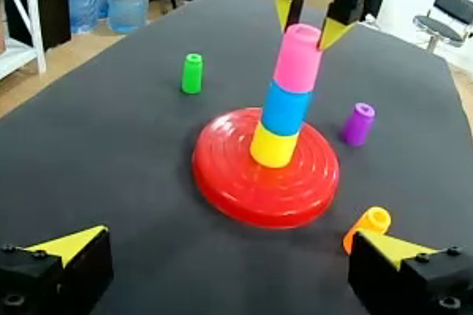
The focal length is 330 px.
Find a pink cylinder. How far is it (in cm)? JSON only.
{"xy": [296, 72], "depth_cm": 29.7}
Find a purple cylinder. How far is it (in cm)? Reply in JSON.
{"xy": [359, 124], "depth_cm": 42.7}
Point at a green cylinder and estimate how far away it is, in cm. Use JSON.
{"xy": [193, 60], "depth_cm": 46.5}
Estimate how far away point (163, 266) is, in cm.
27.1
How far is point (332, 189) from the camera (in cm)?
35.2
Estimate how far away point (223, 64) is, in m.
0.575
